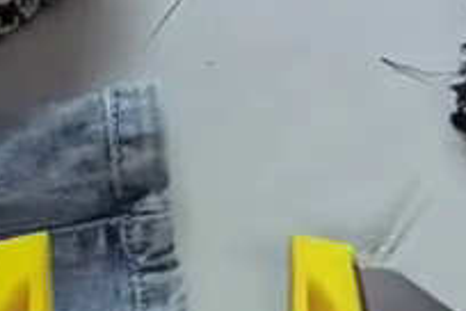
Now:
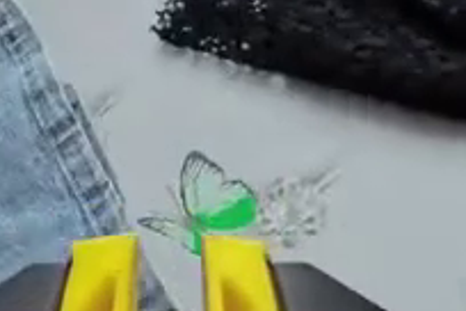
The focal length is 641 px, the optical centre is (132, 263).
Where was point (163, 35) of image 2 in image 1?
out of view
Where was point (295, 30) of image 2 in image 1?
out of view
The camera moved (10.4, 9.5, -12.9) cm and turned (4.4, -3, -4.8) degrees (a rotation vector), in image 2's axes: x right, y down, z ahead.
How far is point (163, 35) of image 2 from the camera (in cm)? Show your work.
In image 1: out of view, so can't triangulate
Depth ≈ 31.6 cm
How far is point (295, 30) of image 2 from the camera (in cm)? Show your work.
In image 1: out of view, so can't triangulate
Depth ≈ 28.3 cm
